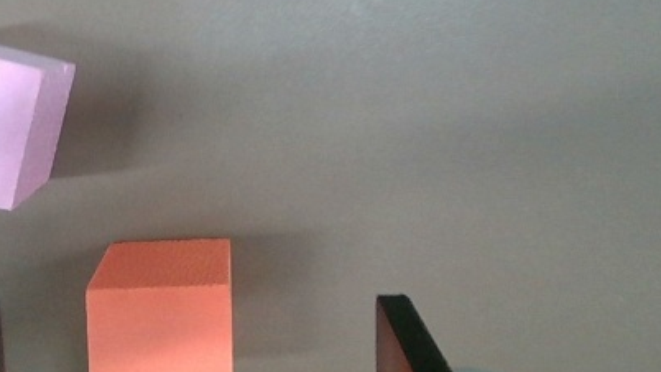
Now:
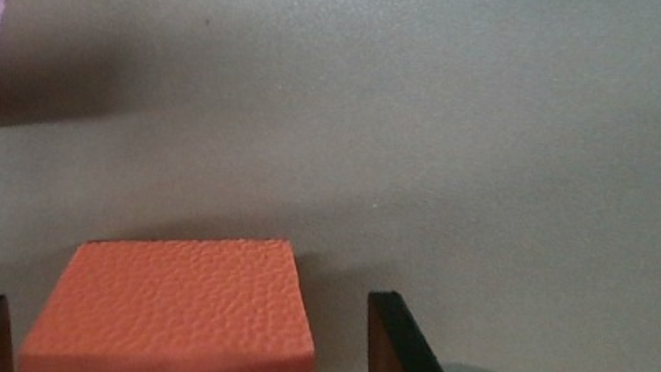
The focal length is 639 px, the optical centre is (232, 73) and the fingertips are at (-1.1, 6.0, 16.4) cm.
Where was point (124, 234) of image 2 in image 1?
[134, 237]
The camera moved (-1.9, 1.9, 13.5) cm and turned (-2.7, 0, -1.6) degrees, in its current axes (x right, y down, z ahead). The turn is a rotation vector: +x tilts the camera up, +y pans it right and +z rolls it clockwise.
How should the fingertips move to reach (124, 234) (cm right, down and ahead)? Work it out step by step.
Match in image 1: (134, 237)
Lens distortion: small
Without the rotation = (134, 237) rotated by (2.7, 0, 1.6) degrees = (131, 203)
Parallax in y = 203 − 234 = -31 px
Pixels from centre = 203 − 73 = 130 px
Depth = (focal length × move down − pixels from centre × move ahead) ÷ parallax = (639 × 1.9 − 130 × 13.5) ÷ (-31) = (1214.1 − 1755) ÷ (-31) = -540.9 ÷ (-31) = 17.4 cm
Right of the camera = (x − centre x) × depth ÷ focal length = (124 − 232) × 17.4 ÷ 639 = -2.9 cm
Down from the camera = (y − centre y) × depth ÷ focal length = (234 − 73) × 17.4 ÷ 639 = 4.4 cm
From the fingertips = (right, down, depth) − fingertips = (-2.9, 4.4, 17.4) − (-1.1, 6.0, 16.4) = (-1.8, -1.6, 1.0) cm
Between the fingers? no
